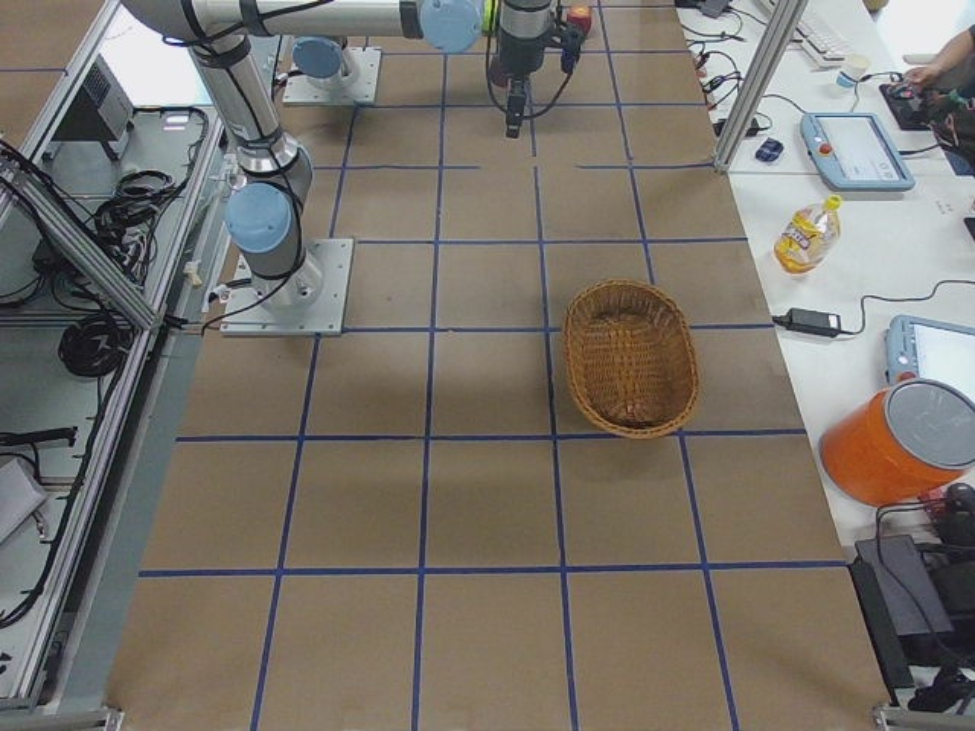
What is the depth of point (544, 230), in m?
1.309
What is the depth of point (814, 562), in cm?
94.7
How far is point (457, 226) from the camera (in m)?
1.322
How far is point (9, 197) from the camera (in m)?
1.391
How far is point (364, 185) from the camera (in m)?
1.390
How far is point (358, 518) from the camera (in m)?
0.990
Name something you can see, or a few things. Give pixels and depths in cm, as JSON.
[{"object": "black power adapter", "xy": [823, 323], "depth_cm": 125.5}, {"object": "aluminium frame post", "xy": [782, 31], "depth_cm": 109.7}, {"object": "orange juice bottle", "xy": [809, 232], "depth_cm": 125.9}, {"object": "orange bucket grey lid", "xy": [905, 440], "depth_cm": 91.6}, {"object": "white paper cup", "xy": [853, 67], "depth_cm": 162.7}, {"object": "dark blue checkered pouch", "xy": [770, 150], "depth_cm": 152.4}]
